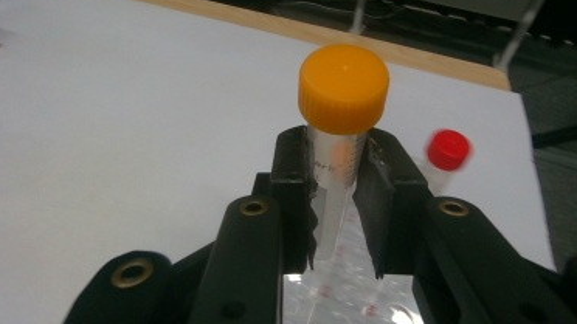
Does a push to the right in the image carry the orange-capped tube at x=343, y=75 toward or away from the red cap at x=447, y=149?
toward
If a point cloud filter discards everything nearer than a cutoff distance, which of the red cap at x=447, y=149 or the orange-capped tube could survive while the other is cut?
the red cap
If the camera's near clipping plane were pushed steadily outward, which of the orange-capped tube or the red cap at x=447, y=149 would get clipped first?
the orange-capped tube
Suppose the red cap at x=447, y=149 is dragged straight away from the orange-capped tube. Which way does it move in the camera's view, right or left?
right
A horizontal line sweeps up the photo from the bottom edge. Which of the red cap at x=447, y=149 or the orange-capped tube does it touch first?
the red cap
